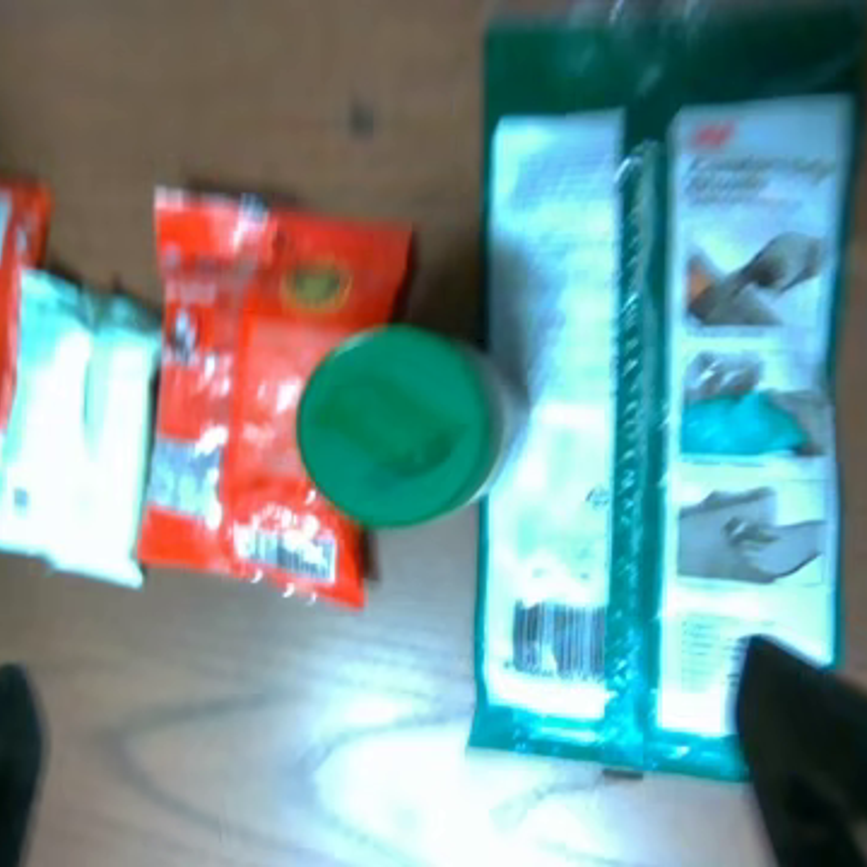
After releasing the long green pouch, which way in the camera image should the wrist move to get to the packet near <285, 278>, right or left?
left
Compared with the round green lid, does the long green pouch have more room between it and the photo's bottom edge?
yes
If the gripper is at the image centre, which way, left or right, must it move in the image to get away from the long green pouch?
left
When a scanner sweeps this picture from top to bottom, does it reach the long green pouch later than the round green lid?
no
To look directly at the packet near <285, 278>, should a person facing the camera head-on turn right or left?
right
